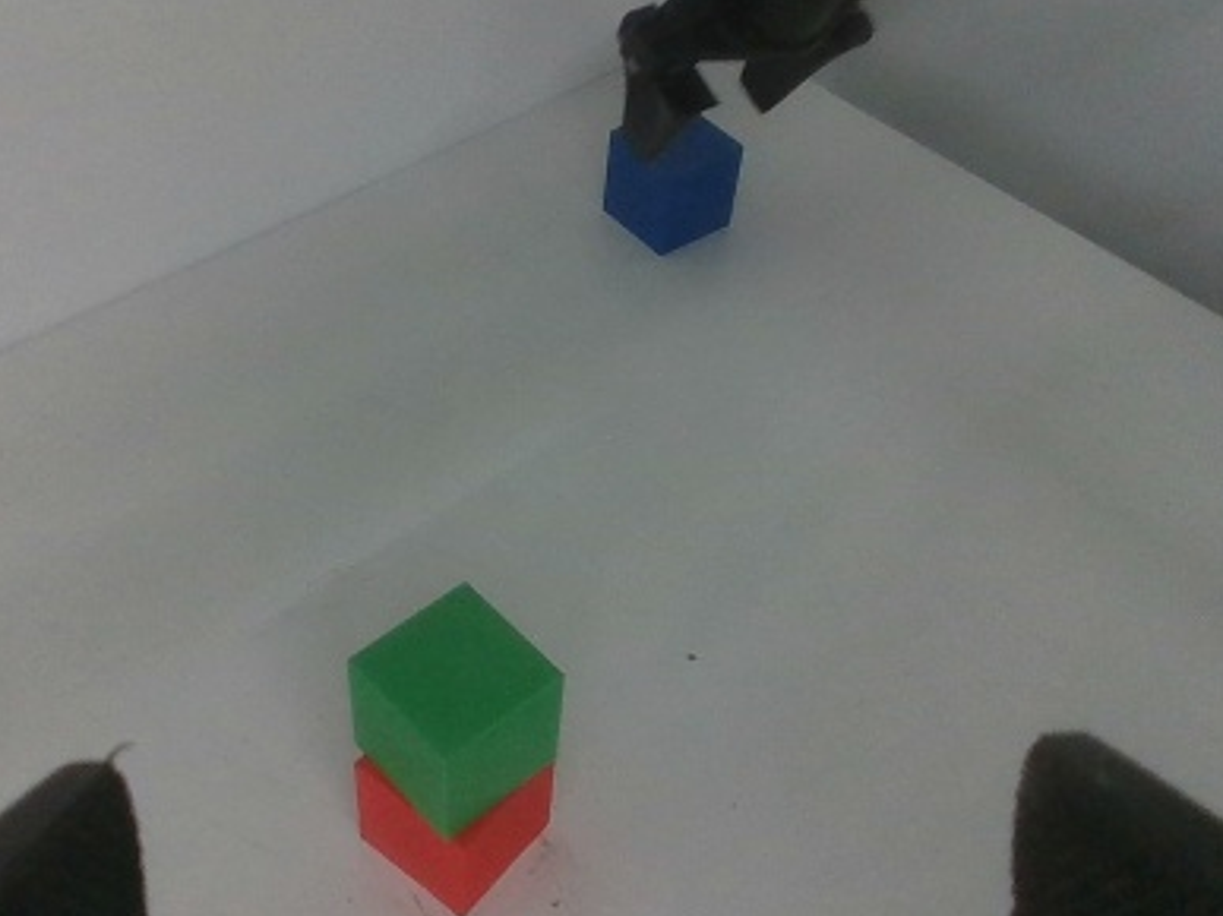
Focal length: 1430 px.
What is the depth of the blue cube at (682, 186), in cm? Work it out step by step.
Actual span: about 6.9 cm
Edges: (605, 186), (734, 186)
Span in pixels = 734 - 605 = 129 px
Distance = focal length * actual span / span in pixels = 1430 * 6.9 / 129 = 76.5 cm
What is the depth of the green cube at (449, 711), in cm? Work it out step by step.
Actual span: about 6.5 cm
Edges: (378, 765), (534, 647)
Span in pixels = sqrt((534 - 378)^2 + (765 - 647)^2) = 196 px
Distance = focal length * actual span / span in pixels = 1430 * 6.5 / 196 = 47.4 cm
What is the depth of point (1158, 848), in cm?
9.4
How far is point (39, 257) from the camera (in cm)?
67.9
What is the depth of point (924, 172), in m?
0.790
